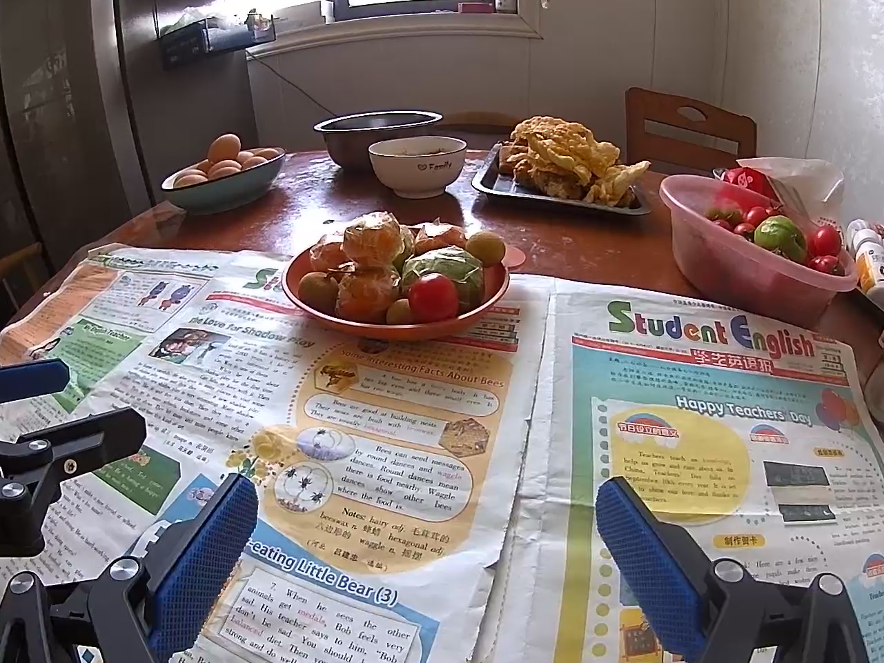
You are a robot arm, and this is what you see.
[request] Nudging the green fruit at (777, 234) so it sits nearer the image's vertical centre line means moving it which way, left or right?
A) right B) left
[reply] B
[request] If this photo were flipped top to bottom, would the green fruit at (777, 234) appear to the left or right of the red tomato at (432, 296)?
A) left B) right
[reply] B
